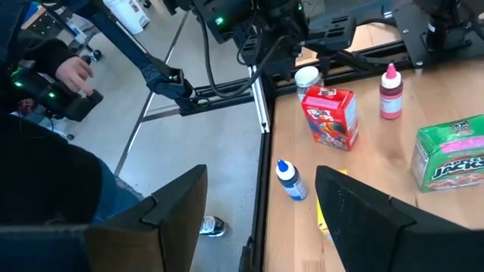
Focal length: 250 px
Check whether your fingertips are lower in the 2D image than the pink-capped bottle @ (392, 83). Yes.
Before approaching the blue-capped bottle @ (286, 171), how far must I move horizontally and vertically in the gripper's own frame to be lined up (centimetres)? It's 5.9 centimetres to the right and 13.0 centimetres down.
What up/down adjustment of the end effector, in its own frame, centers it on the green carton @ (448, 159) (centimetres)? The gripper's vertical error to the green carton @ (448, 159), expressed in its own frame, is 7.7 centimetres down.
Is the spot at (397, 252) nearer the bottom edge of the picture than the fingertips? Yes.
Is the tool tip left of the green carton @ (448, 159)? Yes
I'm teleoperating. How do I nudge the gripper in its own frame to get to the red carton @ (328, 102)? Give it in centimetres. The hand-frame displacement from the fingertips to the red carton @ (328, 102) is 12.6 centimetres to the right, 3.3 centimetres down and 28.3 centimetres forward.
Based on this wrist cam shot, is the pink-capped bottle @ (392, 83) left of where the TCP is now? No
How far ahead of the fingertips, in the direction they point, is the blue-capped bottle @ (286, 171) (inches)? About 9.4 inches along the axis.
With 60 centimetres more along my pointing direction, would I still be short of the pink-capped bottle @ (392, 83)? No
